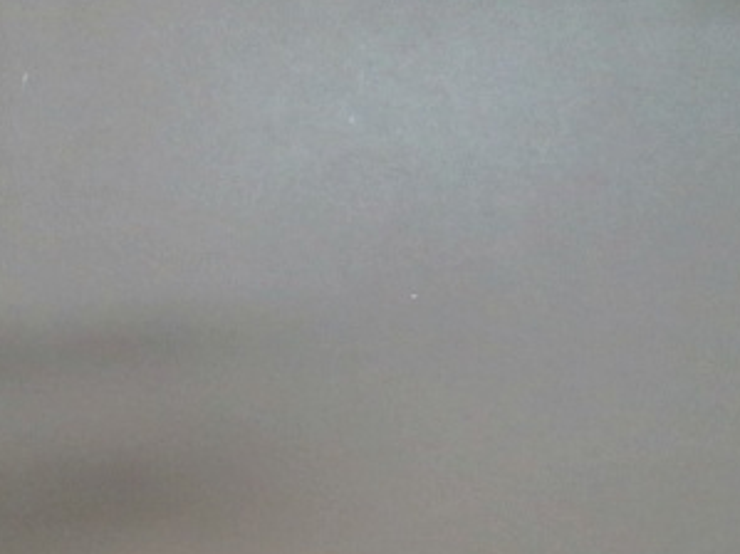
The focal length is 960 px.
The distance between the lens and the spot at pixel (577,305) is 24 inches.
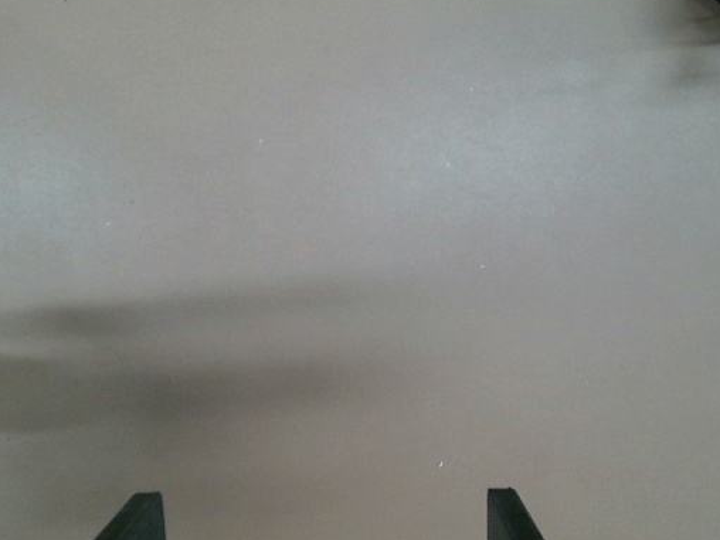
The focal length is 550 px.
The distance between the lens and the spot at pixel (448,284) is 23 inches.
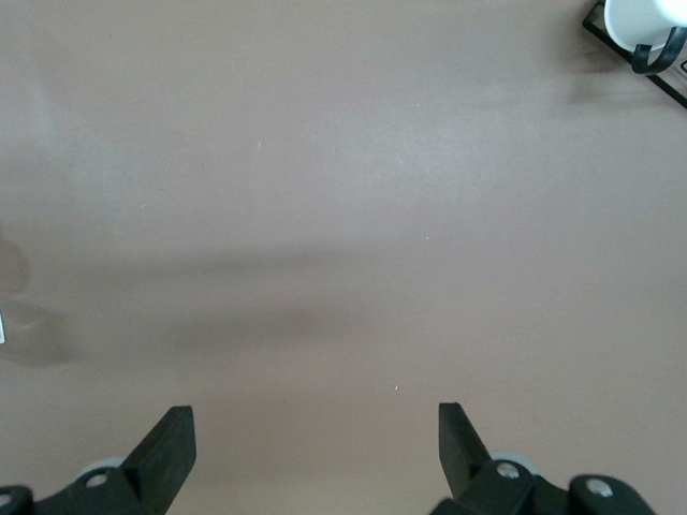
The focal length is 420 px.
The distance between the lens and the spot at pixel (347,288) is 24 inches.
